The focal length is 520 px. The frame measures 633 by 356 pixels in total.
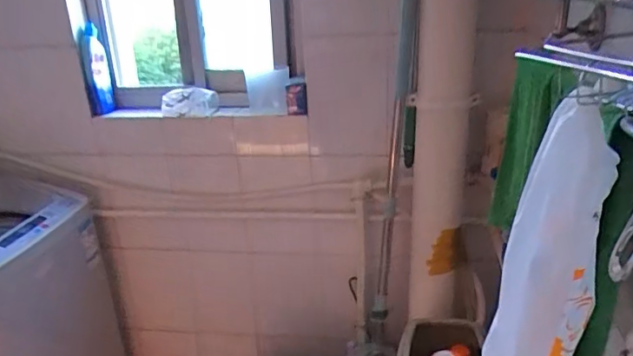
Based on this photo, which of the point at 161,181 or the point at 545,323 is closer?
the point at 545,323

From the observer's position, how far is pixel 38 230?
4.184ft

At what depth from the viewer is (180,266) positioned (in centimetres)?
152.8

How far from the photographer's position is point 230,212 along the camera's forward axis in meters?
1.433

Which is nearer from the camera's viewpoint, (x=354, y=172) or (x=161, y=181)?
(x=354, y=172)

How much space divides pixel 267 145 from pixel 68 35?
0.596m

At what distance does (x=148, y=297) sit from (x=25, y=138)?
0.593m

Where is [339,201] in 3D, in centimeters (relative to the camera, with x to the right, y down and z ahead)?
(5.9, 6.3, 136.1)

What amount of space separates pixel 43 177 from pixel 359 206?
915 millimetres

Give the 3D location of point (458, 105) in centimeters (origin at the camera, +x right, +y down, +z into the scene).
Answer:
(30.3, -15.5, 111.0)

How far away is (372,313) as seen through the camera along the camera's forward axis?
1.336 meters

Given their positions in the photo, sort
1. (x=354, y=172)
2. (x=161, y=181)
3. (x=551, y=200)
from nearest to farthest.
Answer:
(x=551, y=200) → (x=354, y=172) → (x=161, y=181)

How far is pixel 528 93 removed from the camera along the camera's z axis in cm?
76.0

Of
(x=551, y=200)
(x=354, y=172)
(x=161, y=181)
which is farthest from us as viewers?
(x=161, y=181)

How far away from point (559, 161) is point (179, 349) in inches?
59.90

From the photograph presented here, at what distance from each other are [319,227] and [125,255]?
24.30 inches

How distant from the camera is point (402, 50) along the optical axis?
1118 mm

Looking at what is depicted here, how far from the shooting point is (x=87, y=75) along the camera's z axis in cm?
139.5

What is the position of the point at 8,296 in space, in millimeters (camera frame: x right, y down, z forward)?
(-787, 303, 1296)

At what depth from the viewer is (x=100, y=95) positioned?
1.438 meters

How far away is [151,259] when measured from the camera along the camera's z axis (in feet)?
5.054

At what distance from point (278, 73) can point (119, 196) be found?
23.19 inches

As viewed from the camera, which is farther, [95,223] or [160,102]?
[95,223]
